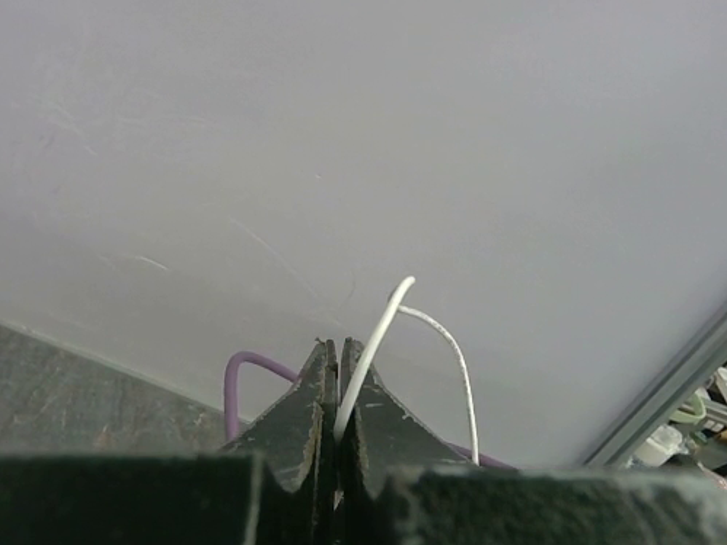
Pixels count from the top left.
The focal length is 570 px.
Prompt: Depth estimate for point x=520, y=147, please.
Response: Approximately 58.7 centimetres.

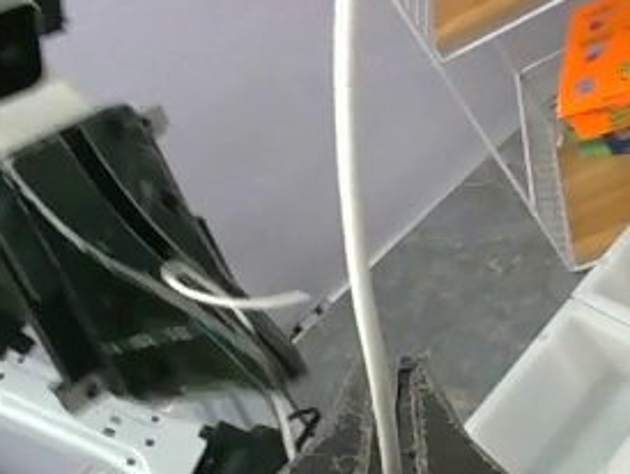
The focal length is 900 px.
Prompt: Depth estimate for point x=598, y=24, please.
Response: Approximately 74.4 centimetres.

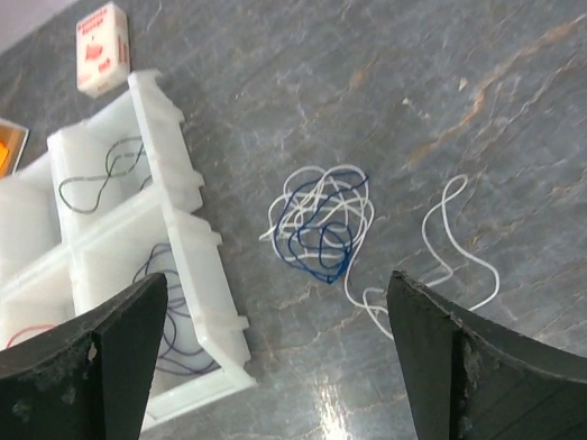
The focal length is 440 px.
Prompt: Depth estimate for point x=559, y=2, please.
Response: Approximately 35.9 centimetres.

